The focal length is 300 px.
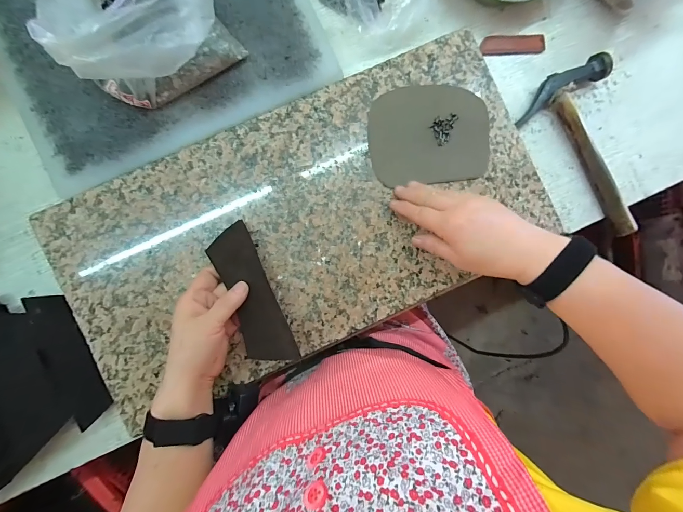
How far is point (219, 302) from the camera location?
31.6 cm

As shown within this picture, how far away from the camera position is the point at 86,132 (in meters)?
0.352

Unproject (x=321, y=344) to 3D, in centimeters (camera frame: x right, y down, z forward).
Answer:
(-2.5, 11.0, 36.8)

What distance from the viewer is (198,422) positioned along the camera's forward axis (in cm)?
29.4

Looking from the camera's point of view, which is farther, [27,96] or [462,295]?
[462,295]

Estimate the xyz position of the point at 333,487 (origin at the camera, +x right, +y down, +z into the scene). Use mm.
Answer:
(-5, 148, 189)

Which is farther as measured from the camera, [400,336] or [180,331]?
[400,336]

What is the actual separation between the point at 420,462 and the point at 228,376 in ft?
0.839

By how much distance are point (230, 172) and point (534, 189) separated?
1.271ft

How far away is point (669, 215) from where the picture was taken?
752 mm

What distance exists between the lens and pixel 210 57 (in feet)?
1.115

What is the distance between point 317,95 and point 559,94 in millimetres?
320

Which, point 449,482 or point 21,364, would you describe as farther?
point 21,364

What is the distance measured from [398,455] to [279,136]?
1.151 ft

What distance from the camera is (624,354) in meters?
0.250

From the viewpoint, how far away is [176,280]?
364 millimetres

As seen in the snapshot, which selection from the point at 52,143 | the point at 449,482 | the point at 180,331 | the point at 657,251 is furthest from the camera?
the point at 657,251

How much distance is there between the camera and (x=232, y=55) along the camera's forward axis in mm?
349

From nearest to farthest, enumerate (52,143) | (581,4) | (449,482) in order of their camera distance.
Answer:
1. (449,482)
2. (52,143)
3. (581,4)

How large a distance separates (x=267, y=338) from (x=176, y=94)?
30.4 cm

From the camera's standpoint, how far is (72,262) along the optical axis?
35.3cm

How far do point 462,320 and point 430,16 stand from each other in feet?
3.390

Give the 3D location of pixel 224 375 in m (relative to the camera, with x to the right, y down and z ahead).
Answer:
(-0.142, 0.145, 0.361)
